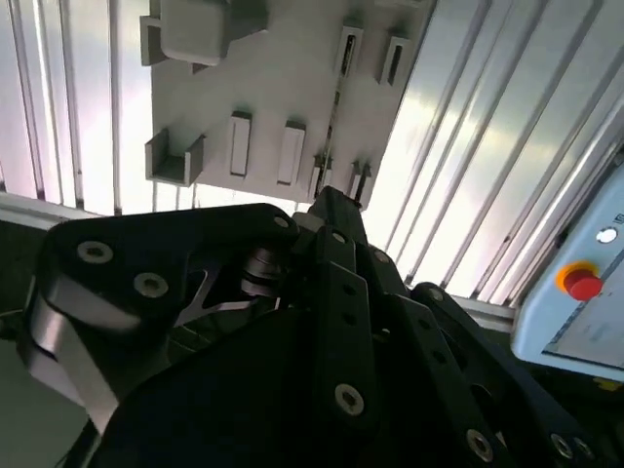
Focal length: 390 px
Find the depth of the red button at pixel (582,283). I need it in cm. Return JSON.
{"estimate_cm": 35.3}

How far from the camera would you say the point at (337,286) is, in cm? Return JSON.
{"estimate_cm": 9.4}

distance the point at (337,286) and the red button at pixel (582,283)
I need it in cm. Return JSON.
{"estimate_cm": 35.9}

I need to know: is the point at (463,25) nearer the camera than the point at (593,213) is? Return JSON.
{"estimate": true}

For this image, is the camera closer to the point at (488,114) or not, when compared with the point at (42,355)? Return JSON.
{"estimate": false}

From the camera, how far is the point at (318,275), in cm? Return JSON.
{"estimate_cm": 9.8}

